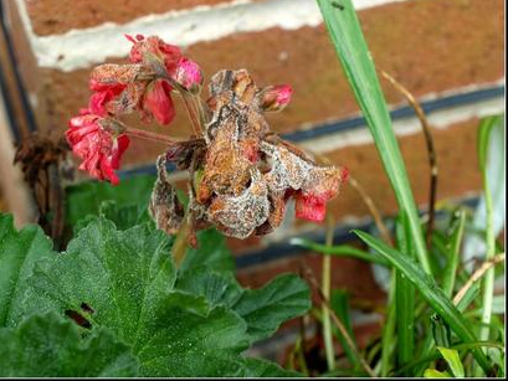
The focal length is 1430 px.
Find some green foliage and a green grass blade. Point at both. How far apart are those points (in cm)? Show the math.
Green foliage: at (429, 293), depth ≈ 48.5 cm
Green grass blade: at (363, 85), depth ≈ 51.4 cm
Offset in the image plane ≈ 7.5 cm
Depth offset = 51.4 - 48.5 = 2.9 cm
Distance = √(offset in the image plane² + depth offset²) = √(7.5² + 2.9²) = 8.0 cm
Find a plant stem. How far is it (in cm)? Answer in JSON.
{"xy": [491, 246], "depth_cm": 58.5}
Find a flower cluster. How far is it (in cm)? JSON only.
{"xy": [215, 149], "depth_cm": 44.8}
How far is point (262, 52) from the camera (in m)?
0.634
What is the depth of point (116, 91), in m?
0.475
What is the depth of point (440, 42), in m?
0.660
